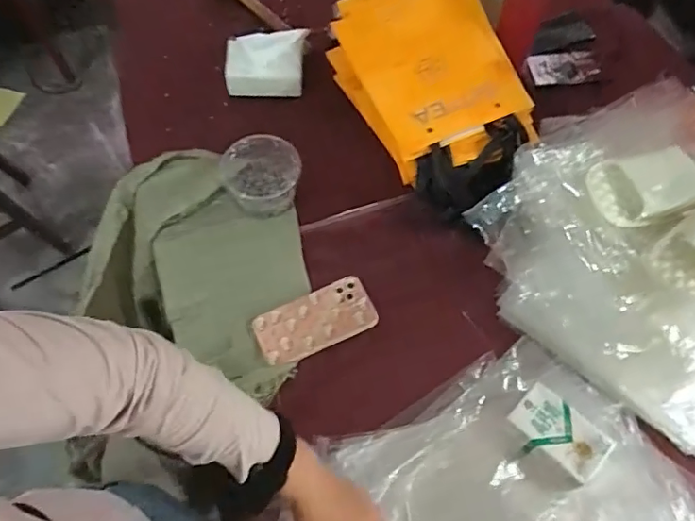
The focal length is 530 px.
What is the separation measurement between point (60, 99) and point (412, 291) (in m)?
1.43

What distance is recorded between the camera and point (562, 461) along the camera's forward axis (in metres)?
0.60

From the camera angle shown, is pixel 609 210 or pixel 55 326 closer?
pixel 55 326

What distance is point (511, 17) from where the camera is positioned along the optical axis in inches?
36.31

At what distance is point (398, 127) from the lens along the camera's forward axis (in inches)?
30.89

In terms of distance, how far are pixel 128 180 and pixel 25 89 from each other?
42.77 inches

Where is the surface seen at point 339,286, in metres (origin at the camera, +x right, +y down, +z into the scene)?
(-0.011, 0.036, 0.737)

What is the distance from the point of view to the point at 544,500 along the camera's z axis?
1.935 feet

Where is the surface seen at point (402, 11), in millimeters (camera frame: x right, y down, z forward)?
(86, -388, 824)

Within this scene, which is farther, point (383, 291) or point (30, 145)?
point (30, 145)

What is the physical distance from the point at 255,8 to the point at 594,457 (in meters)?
0.95

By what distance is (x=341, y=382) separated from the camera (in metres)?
0.74

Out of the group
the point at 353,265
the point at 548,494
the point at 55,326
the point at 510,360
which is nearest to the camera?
the point at 55,326

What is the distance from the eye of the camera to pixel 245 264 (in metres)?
0.76

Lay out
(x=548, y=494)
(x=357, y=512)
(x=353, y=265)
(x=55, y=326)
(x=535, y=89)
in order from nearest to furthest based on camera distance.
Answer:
1. (x=55, y=326)
2. (x=357, y=512)
3. (x=548, y=494)
4. (x=353, y=265)
5. (x=535, y=89)

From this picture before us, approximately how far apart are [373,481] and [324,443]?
72 mm

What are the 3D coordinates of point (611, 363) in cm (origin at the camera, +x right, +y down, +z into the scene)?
(33.0, 12.9, 66.0)

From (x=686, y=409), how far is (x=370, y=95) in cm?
59.9

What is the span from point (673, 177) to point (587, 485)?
41.2 centimetres

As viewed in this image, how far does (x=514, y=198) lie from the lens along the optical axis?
74.3 cm

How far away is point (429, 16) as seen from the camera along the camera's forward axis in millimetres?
815

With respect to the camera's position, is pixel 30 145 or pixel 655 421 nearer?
pixel 655 421

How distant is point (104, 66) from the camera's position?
1618 millimetres
